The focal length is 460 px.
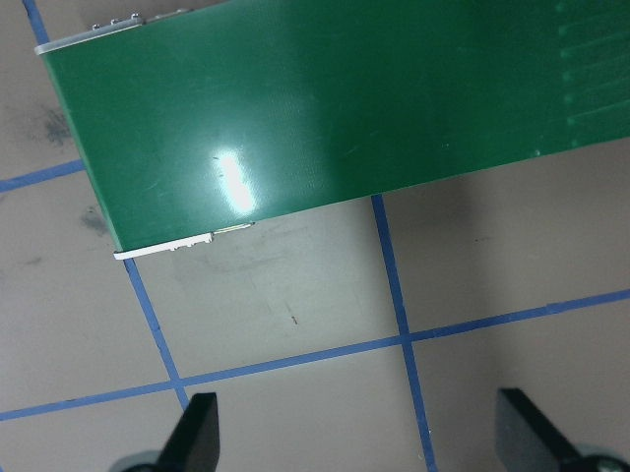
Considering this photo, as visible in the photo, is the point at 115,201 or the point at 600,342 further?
the point at 600,342

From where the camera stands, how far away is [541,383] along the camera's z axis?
0.466 m

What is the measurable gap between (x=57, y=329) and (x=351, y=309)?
29.9cm

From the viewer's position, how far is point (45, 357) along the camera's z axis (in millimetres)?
471

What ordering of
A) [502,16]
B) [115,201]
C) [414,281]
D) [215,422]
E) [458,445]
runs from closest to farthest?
[215,422]
[502,16]
[115,201]
[414,281]
[458,445]

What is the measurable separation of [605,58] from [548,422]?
0.938 feet

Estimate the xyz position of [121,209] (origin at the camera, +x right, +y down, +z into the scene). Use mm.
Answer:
(-151, -19, 348)

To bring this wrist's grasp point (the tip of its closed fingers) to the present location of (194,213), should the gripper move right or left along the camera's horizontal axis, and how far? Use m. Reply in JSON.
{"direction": "left", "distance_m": 0.107}

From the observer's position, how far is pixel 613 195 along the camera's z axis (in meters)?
0.405

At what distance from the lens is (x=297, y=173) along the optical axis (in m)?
0.336

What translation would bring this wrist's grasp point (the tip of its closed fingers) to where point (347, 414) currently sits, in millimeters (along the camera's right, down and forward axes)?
(19, 132, 323)

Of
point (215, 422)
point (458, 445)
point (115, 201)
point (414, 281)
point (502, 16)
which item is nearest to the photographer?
point (215, 422)

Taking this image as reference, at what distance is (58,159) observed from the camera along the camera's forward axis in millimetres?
408

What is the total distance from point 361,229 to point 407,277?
6.5 centimetres

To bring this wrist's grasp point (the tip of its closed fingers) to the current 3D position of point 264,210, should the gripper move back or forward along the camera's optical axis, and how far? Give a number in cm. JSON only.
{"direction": "forward", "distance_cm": 18.5}

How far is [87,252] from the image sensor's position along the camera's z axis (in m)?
0.434

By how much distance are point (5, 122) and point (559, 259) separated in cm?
51.6

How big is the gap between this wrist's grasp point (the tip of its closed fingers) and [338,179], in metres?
0.203

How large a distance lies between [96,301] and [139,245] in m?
0.136

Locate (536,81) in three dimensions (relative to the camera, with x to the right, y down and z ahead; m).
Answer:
(0.150, -0.107, 0.314)

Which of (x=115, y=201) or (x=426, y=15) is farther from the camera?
(x=115, y=201)

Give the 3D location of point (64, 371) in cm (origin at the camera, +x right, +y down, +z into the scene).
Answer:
(-26.7, 14.3, 47.5)

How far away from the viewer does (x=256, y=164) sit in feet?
1.101

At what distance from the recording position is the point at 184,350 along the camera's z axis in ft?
1.524

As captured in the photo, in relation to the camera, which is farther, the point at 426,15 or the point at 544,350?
the point at 544,350

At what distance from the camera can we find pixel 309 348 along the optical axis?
0.460 m

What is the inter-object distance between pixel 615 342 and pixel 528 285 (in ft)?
0.370
